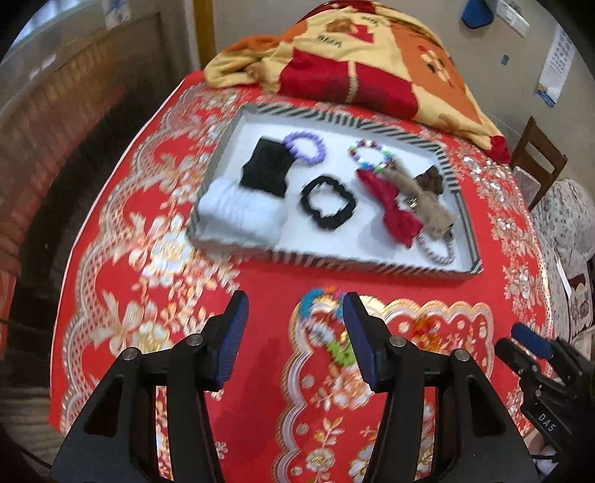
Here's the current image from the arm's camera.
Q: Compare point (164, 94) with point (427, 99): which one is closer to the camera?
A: point (427, 99)
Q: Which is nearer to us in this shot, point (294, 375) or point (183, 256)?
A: point (294, 375)
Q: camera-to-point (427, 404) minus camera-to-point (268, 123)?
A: -14.3 centimetres
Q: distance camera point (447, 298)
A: 22.5 centimetres
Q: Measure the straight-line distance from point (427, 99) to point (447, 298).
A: 39.6 centimetres
